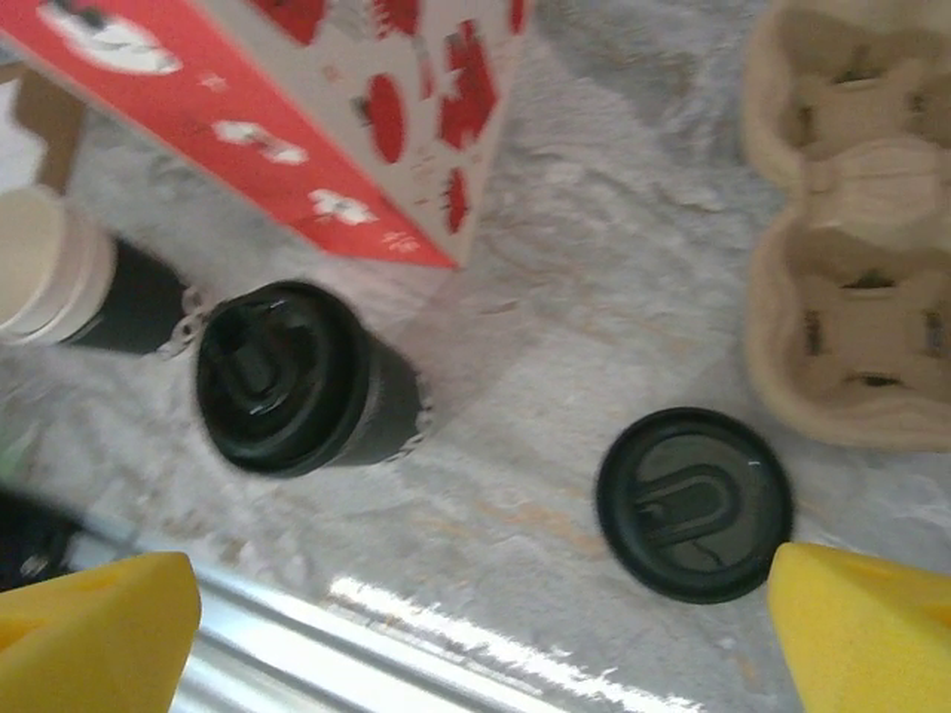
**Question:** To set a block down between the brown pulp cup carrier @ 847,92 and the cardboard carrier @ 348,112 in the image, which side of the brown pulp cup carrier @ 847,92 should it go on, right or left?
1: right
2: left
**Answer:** 2

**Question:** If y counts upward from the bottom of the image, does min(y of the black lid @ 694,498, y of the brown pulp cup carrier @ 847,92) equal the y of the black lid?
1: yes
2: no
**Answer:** 1

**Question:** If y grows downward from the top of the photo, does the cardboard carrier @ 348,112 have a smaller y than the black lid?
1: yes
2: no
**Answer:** 1

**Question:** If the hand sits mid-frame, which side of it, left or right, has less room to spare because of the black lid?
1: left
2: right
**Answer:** 2

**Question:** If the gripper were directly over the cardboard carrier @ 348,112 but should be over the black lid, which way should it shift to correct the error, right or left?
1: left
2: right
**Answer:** 2

